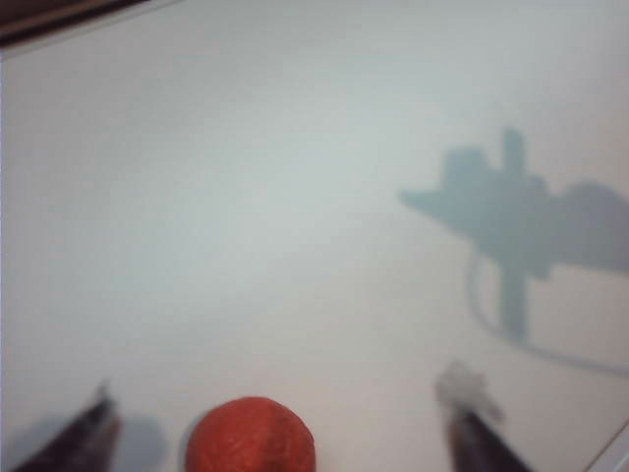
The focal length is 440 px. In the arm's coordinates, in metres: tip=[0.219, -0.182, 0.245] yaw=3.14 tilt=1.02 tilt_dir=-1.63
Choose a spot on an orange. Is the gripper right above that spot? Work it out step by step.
Orange: at (252, 436)
Going straight down, the gripper lands at: (273, 458)
Offset right in the image ≈ -0.012 m
Offset up in the image ≈ 0.010 m
Image right, in the arm's axes = (cos(yaw), sin(yaw)) = (cos(3.14), sin(3.14)) = (-1.000, 0.002)
Image up, in the arm's axes = (-sin(yaw), cos(yaw)) = (-0.002, -1.000)
Move = offset right × image right + offset up × image up = -0.012 × (-1.000, 0.002) + 0.010 × (-0.002, -1.000) = (0.012, -0.010) m
Goal = tip + move = (0.219, -0.182) + (0.012, -0.010) = (0.231, -0.192) m
Distance to move = √(0.012² + (-0.010)²) = 0.016 m
Lined up (within 0.02 m)? 0.016 < 0.02, so yes
